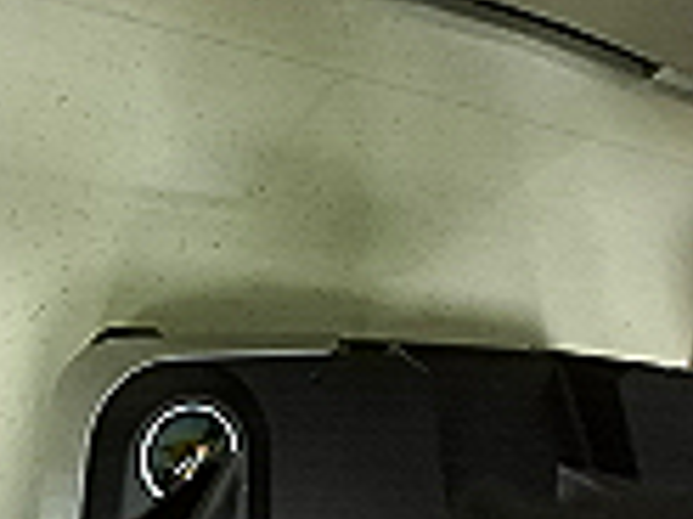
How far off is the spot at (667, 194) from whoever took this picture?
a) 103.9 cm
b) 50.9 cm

a

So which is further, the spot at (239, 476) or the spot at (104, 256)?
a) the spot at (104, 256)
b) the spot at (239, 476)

a

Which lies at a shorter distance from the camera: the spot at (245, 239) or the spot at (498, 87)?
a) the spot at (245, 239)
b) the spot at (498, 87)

a

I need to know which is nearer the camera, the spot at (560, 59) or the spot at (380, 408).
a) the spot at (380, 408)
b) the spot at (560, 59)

a

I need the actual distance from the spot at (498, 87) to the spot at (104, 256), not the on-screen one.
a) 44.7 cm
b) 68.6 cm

b

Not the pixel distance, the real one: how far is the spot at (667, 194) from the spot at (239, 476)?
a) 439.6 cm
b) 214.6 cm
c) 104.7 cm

c

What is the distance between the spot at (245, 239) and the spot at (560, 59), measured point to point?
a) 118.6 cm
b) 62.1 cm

b

